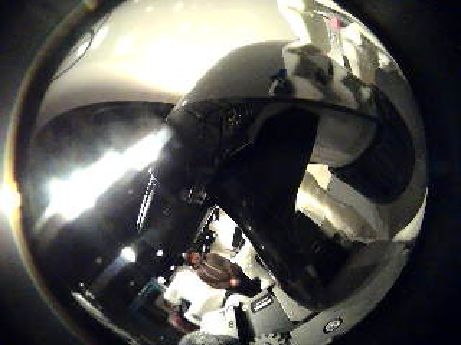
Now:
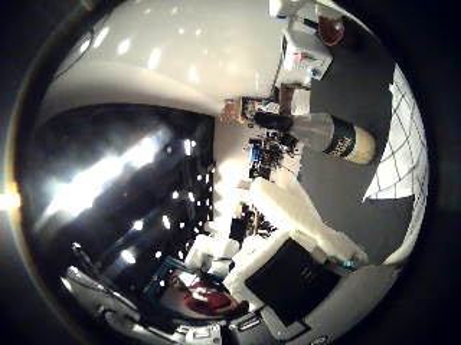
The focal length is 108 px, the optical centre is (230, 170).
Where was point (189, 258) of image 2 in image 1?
[168, 293]
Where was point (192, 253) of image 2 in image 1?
[171, 290]
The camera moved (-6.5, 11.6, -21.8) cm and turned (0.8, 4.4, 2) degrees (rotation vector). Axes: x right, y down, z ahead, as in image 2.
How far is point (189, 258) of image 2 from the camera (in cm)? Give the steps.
Same point in image 1: (168, 293)
Lens distortion: too large to triangulate
Depth ~ 43.0 cm
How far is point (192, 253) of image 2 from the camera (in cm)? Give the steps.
Same point in image 1: (171, 290)
Lens distortion: too large to triangulate
Depth ~ 44.5 cm
